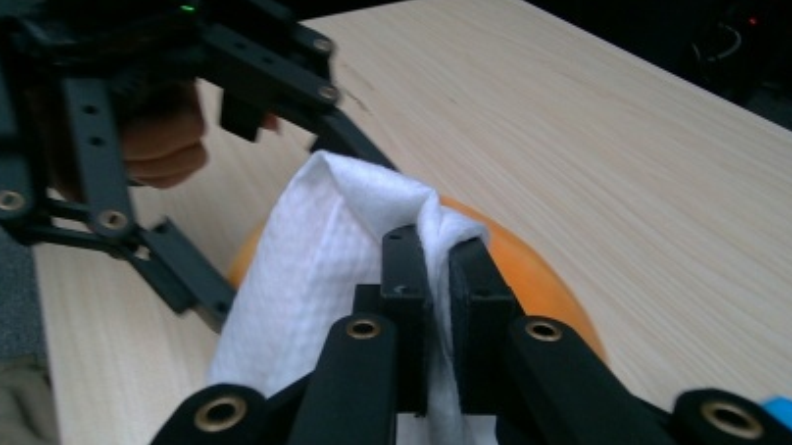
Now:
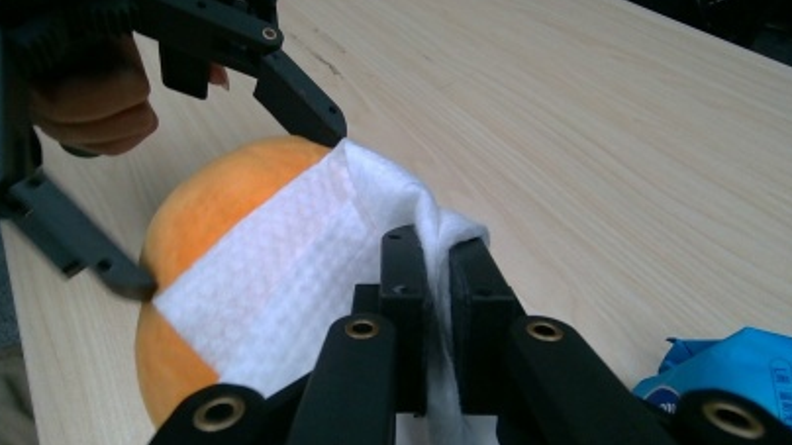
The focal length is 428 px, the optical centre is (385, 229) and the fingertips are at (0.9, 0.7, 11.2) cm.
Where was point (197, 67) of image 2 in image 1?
[252, 114]
